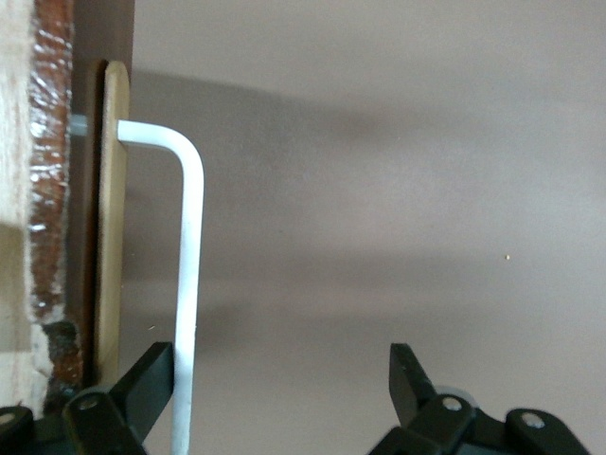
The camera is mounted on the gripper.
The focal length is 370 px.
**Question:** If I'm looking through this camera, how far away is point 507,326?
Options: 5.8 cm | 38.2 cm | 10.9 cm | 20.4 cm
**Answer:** 38.2 cm

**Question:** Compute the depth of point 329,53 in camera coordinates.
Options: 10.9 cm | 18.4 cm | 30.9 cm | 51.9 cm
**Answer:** 30.9 cm

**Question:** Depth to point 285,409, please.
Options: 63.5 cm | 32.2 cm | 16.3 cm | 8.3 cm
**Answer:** 32.2 cm

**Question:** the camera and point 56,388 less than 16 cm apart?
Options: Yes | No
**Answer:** Yes

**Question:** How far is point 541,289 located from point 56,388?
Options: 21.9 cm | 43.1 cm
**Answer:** 43.1 cm

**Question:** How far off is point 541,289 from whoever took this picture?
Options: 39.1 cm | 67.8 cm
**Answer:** 39.1 cm

